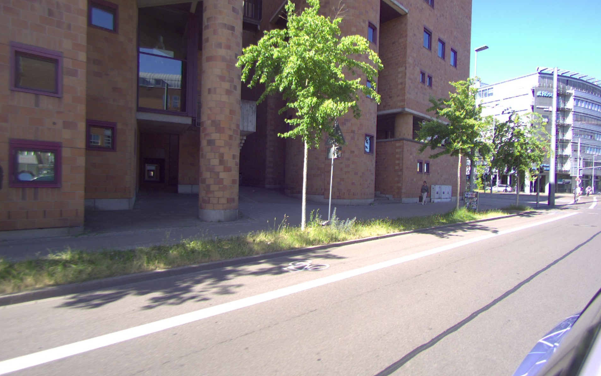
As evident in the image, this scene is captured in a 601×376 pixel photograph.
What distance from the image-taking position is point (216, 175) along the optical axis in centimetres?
1005

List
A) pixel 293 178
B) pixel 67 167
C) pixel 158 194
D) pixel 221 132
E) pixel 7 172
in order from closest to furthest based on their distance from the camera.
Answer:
pixel 7 172 → pixel 67 167 → pixel 221 132 → pixel 158 194 → pixel 293 178

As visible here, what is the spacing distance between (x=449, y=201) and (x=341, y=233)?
20.2 metres

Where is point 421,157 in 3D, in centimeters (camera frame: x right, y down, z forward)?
(918, -226, 2395)

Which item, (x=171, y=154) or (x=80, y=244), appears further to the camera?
(x=171, y=154)

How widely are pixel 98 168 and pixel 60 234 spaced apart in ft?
13.3

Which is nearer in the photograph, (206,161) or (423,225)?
(206,161)

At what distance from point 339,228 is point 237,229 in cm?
287

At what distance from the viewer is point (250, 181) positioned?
91.3 ft

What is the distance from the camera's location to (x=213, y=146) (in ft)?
32.9

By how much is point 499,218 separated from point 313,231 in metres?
12.0

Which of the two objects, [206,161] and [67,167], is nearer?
[67,167]

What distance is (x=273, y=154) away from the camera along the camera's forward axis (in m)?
24.4

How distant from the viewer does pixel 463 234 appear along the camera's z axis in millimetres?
9937

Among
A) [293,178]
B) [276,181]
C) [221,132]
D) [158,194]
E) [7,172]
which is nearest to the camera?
[7,172]

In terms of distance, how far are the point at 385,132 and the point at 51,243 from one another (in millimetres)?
30834

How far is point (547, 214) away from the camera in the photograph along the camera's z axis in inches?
711

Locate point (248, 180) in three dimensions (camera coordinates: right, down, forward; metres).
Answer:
(-4.73, -0.68, 28.45)

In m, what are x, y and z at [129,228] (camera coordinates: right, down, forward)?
(-4.56, 1.04, 8.35)

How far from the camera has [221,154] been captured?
10057 millimetres

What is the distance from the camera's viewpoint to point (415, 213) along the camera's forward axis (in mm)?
15258

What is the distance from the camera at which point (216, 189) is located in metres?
10.1

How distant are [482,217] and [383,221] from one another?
6.79 m
